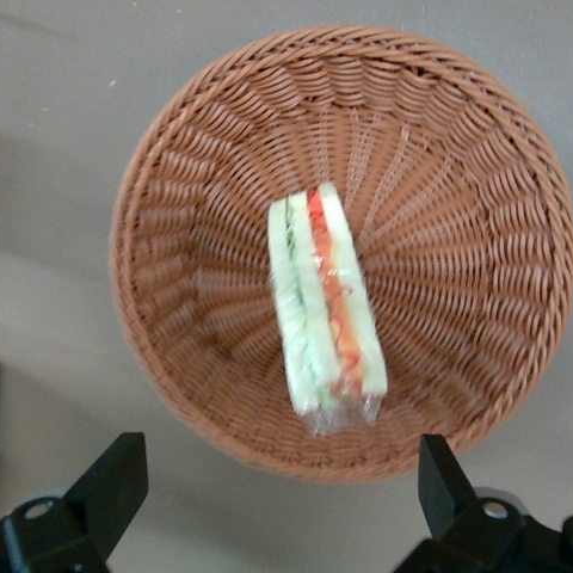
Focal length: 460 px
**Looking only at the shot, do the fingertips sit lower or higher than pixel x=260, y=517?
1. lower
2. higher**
2

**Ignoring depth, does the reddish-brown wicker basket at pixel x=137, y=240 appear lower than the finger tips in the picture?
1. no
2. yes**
1

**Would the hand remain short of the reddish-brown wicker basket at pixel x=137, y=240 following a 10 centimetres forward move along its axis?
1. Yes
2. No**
1

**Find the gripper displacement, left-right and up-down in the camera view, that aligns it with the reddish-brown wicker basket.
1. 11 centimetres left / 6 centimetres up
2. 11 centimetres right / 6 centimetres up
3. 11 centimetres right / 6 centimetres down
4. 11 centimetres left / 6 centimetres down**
1

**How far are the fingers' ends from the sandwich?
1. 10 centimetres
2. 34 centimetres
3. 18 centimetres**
1

